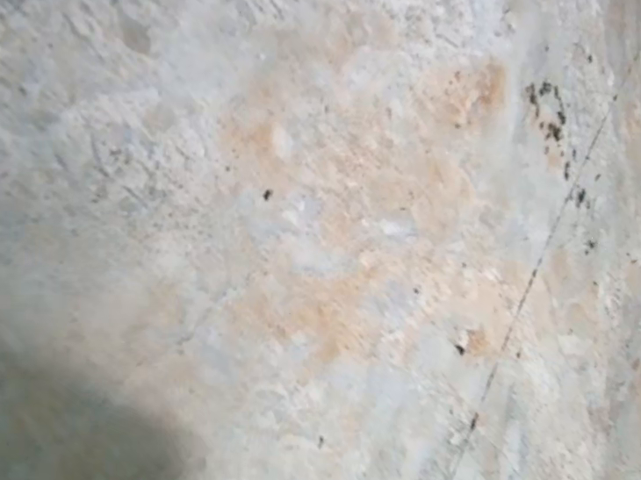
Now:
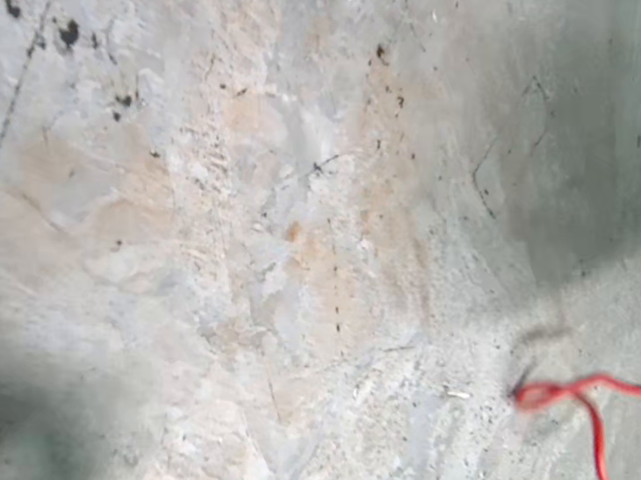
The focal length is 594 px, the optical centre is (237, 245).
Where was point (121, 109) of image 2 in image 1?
[589, 249]
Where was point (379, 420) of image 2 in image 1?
out of view
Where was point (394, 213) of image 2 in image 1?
out of view
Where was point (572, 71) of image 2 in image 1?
out of view
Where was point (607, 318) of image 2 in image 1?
out of view
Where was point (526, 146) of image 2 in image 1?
out of view
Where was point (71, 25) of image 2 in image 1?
[583, 191]
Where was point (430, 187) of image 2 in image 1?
out of view
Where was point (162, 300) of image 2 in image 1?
[579, 377]
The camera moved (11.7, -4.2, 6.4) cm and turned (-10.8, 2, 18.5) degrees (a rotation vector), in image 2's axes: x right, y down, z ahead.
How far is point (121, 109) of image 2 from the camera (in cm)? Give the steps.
Match in image 1: (589, 249)
Lens distortion: small, but non-square pixels can throw off triangulation
Depth ≈ 11.9 cm
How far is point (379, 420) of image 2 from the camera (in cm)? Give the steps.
Match in image 1: out of view, so can't triangulate
Depth ≈ 16.4 cm
